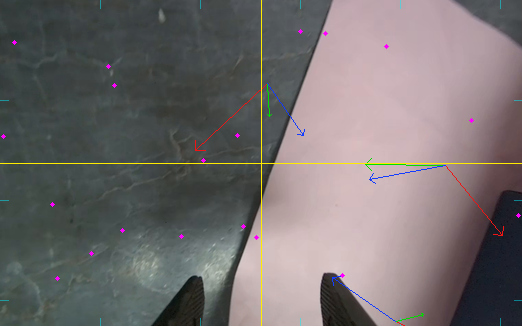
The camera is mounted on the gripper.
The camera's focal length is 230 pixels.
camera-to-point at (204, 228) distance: 0.12 m.
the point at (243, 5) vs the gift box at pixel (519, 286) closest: The point at (243, 5).
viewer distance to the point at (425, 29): 0.14 m.
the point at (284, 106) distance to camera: 0.12 m.
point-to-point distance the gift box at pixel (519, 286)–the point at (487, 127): 0.10 m.
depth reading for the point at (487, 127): 0.16 m.
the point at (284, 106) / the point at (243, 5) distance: 0.05 m.
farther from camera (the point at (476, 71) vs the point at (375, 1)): The point at (476, 71).
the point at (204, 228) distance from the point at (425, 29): 0.17 m.
